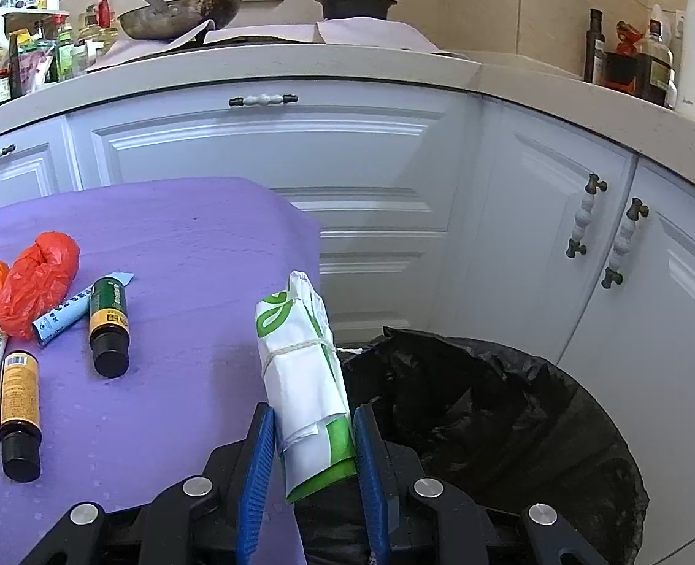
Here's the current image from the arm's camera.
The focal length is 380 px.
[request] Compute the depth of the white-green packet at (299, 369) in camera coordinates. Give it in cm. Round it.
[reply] The camera is 12 cm from the white-green packet at (299, 369).
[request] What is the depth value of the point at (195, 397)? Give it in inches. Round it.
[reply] About 6 in from the camera.
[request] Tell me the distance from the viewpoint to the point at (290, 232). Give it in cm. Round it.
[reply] About 35 cm.
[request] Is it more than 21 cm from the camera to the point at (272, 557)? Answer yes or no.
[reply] No.
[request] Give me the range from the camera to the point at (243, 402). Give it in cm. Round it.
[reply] The point at (243, 402) sits about 16 cm away.
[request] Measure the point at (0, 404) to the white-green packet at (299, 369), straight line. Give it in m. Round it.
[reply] Close to 0.15 m.
